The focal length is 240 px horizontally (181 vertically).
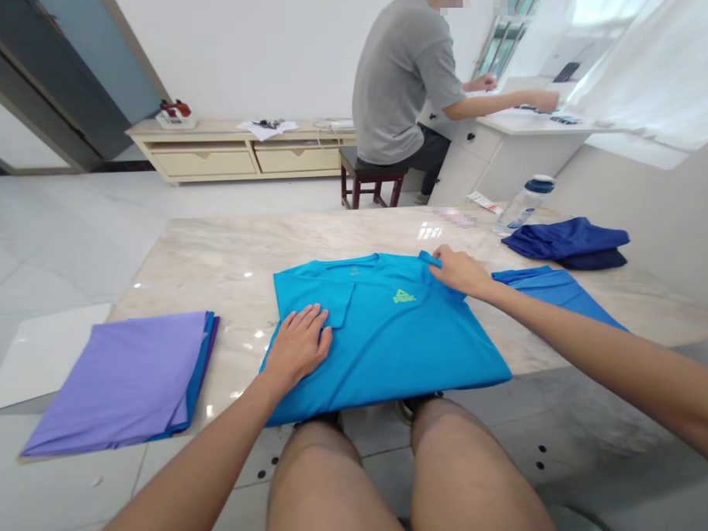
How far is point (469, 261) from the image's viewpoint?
0.437 metres

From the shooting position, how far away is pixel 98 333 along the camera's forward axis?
431 millimetres

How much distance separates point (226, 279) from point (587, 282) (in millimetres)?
893

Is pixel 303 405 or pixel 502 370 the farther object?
pixel 502 370

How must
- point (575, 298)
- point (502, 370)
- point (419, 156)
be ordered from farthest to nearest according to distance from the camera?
point (419, 156), point (575, 298), point (502, 370)

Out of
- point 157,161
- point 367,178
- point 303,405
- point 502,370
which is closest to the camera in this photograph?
point 303,405

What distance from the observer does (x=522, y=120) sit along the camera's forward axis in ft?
2.853

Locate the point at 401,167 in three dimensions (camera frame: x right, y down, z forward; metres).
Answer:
(0.231, -0.640, 1.177)

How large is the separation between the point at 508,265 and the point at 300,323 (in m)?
0.575

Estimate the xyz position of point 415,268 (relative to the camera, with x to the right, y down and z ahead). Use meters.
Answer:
(0.159, 0.011, 0.619)

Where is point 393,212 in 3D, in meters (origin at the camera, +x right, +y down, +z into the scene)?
(0.140, -0.250, 0.843)

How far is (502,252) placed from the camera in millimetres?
707

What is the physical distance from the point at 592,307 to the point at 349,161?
1236 mm

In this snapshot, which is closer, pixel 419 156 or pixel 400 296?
pixel 400 296

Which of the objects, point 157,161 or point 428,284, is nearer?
point 428,284

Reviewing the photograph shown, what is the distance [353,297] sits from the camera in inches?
21.45

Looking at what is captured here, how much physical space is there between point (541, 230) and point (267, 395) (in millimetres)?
842

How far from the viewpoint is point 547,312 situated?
0.306m

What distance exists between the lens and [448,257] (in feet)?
1.497

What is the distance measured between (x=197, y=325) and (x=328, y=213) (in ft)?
1.843

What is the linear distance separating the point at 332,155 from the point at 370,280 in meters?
1.547

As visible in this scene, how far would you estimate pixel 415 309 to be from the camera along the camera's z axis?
0.521 metres

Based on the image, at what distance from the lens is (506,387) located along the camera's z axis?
2.674ft
